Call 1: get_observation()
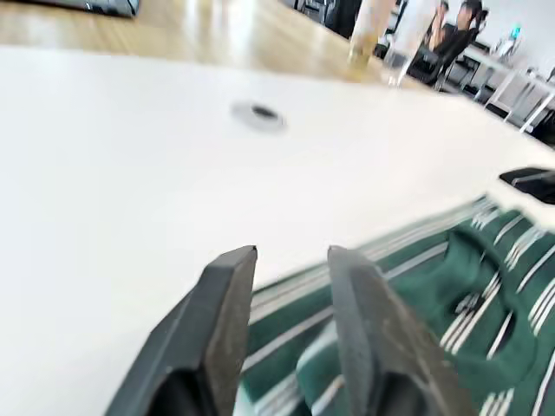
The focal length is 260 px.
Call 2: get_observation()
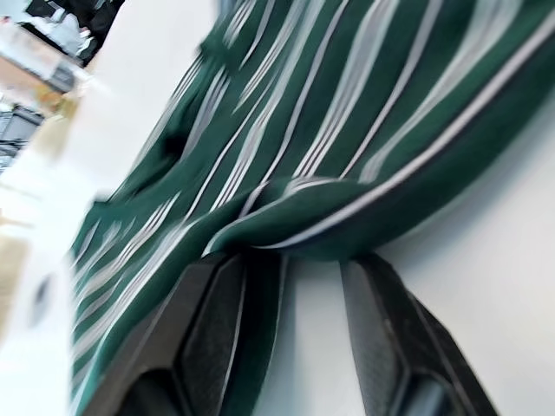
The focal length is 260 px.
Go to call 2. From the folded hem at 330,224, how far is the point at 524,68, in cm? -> 7.5 cm.
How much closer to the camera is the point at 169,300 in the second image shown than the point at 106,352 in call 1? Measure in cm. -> 5.0 cm.
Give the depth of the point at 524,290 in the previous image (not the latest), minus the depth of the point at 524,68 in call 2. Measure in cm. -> 13.3 cm.
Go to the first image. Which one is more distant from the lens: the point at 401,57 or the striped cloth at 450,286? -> The point at 401,57.
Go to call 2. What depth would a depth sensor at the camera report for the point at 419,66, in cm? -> 9.8 cm.
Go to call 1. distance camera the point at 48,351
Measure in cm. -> 10.7 cm.
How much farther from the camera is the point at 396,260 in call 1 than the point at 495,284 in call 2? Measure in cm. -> 11.7 cm.
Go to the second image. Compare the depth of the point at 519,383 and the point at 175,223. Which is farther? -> The point at 175,223.
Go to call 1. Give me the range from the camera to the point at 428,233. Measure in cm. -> 23.3 cm.
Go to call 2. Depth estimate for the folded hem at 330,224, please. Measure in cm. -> 7.7 cm.
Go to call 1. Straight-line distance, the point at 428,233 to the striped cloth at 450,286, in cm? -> 5.8 cm.
